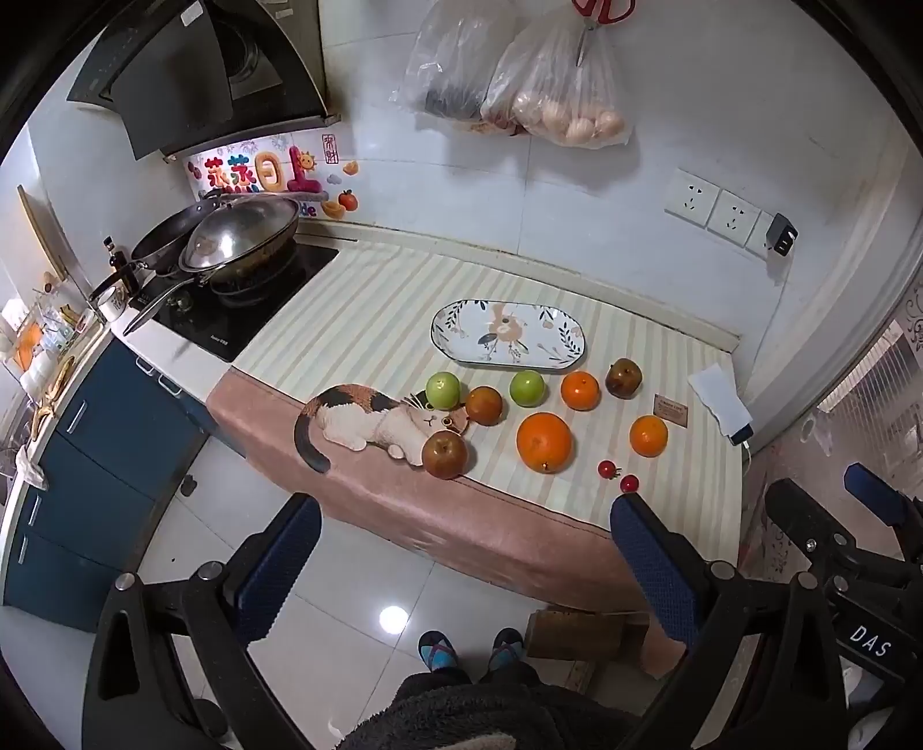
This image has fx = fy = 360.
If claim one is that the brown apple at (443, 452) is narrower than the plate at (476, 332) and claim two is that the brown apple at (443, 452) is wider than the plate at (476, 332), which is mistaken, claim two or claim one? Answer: claim two
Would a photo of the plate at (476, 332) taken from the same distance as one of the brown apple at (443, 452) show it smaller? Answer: no
